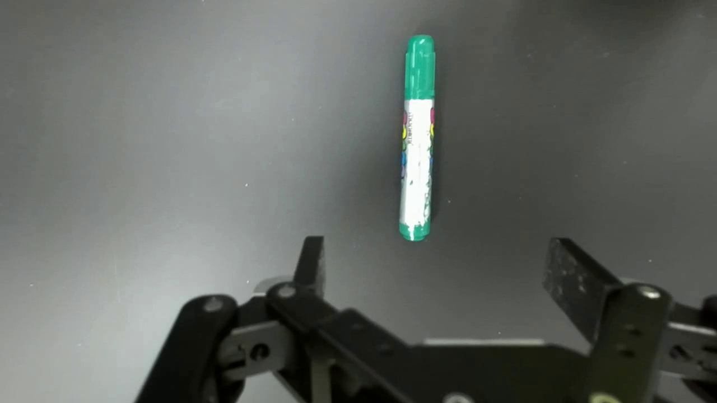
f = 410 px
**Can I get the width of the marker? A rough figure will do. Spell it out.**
Two centimetres

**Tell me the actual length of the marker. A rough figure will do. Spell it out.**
Twelve centimetres

